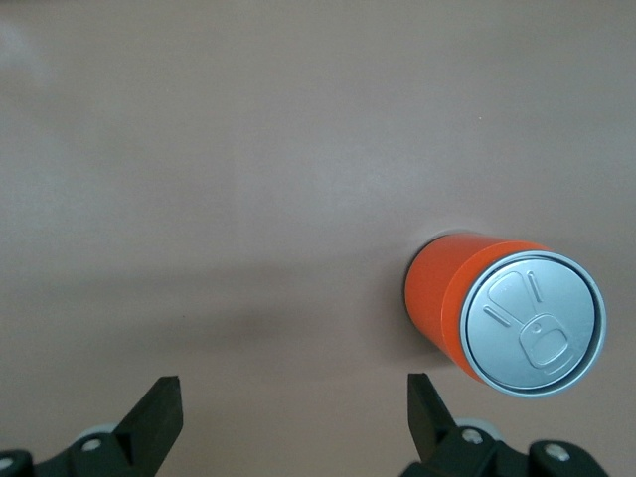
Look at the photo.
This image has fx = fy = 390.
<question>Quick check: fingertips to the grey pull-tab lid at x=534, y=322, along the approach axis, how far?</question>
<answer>242 mm.</answer>
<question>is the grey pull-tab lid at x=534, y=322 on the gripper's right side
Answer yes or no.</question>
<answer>Yes.</answer>
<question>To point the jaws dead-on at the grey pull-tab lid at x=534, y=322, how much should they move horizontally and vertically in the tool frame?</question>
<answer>Right: 244 mm, down: 58 mm.</answer>
